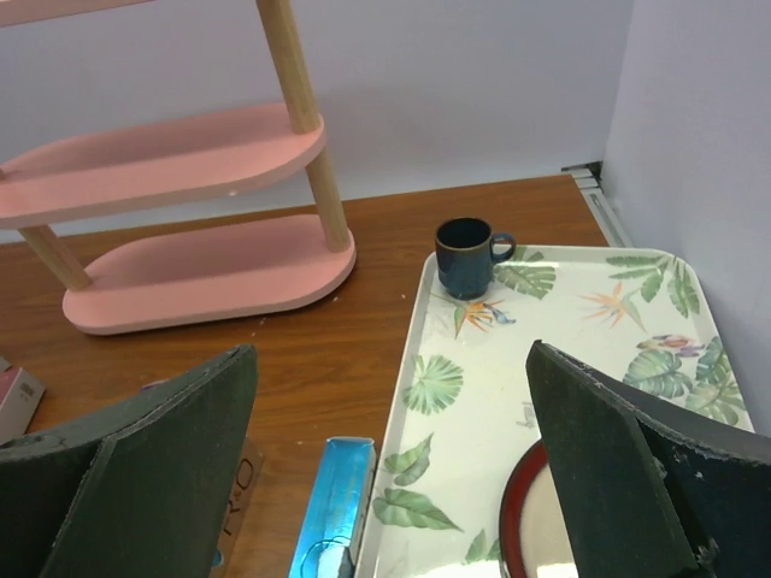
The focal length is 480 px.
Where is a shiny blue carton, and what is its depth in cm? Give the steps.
Location: (330, 535)
Edges: (309, 503), (363, 516)
Size in the image = sqrt((363 - 309)^2 + (516 - 503)^2) = 56 px
Physical size ≈ 4.4 cm
Depth = focal length * physical size / size in the image = 480 * 4.4 / 56 = 37.7 cm
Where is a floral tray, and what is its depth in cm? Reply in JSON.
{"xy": [624, 310], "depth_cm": 51.3}
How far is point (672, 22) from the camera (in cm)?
51.2
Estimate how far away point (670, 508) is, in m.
0.073
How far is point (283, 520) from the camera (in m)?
0.407
